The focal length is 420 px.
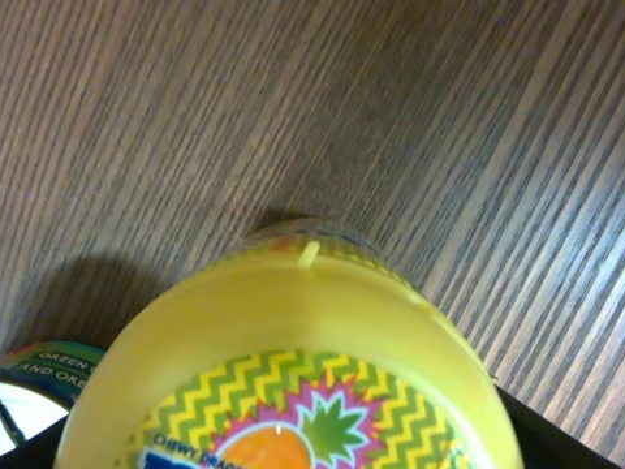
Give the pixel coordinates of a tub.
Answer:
[285,379]

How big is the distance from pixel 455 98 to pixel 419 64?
15 millimetres

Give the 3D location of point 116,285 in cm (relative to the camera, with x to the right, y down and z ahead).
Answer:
(-6.5, 1.7, 13.8)

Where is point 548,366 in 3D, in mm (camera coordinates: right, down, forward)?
(77, 43, 137)

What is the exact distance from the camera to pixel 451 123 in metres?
0.129

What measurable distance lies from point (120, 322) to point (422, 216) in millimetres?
105

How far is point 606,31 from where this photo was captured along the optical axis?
125mm

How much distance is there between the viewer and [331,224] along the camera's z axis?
0.129 m

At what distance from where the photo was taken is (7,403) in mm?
112

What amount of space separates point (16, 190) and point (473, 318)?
155 millimetres

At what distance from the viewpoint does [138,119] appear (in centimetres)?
13.2

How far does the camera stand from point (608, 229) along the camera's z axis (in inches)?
5.18

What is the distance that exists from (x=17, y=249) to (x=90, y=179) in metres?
0.035

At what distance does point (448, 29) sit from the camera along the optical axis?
0.126m

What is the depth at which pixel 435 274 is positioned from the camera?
0.135 m
